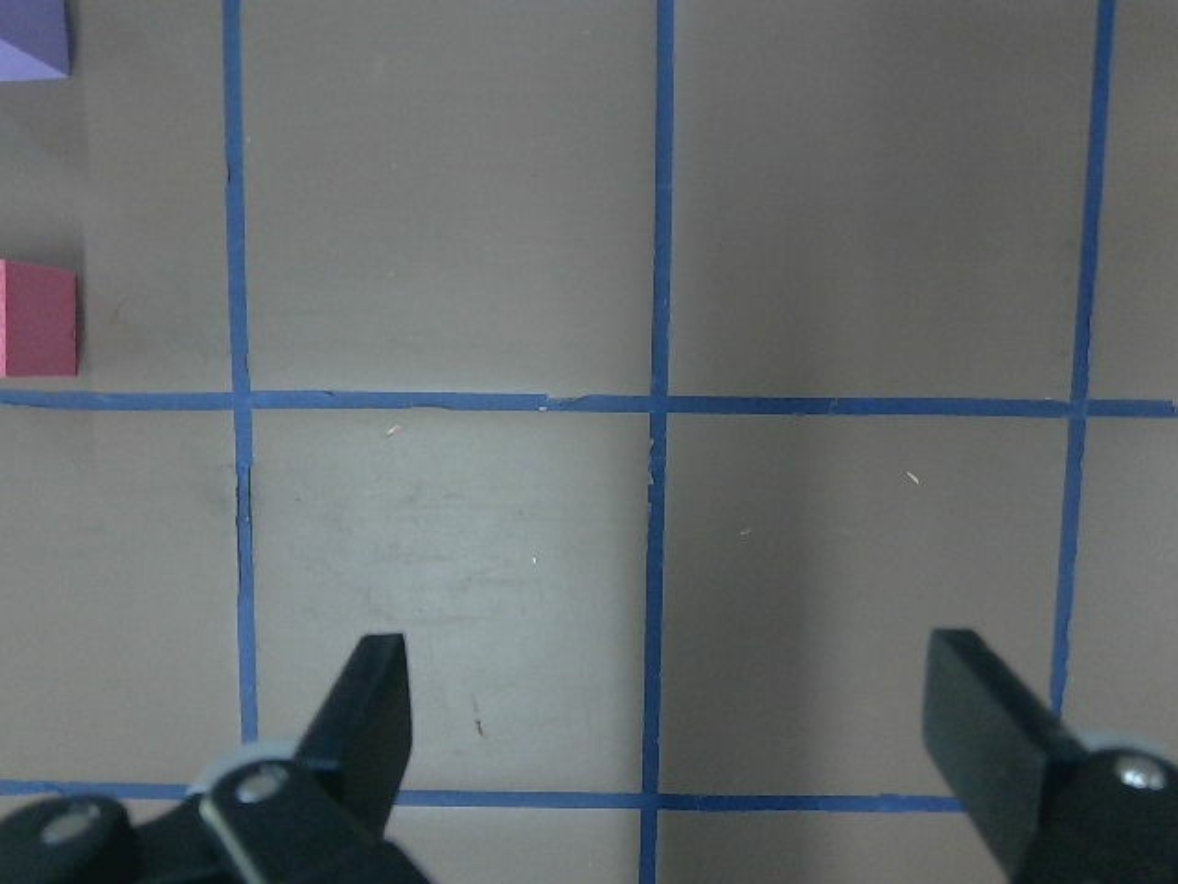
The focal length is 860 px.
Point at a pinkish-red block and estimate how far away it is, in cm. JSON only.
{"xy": [39, 295], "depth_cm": 46.2}
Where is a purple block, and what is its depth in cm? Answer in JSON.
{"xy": [34, 35], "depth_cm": 44.9}
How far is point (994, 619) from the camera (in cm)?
50.3
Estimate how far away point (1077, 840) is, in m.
0.085
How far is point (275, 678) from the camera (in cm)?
51.1
